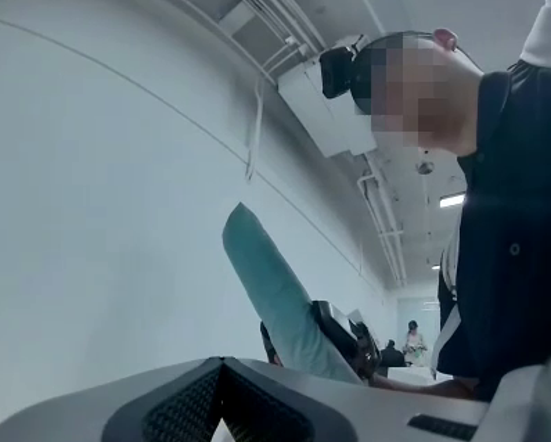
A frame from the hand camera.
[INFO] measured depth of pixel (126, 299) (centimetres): 56.5
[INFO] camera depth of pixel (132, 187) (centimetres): 69.2
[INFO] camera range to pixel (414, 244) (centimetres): 501.0
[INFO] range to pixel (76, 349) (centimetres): 37.3
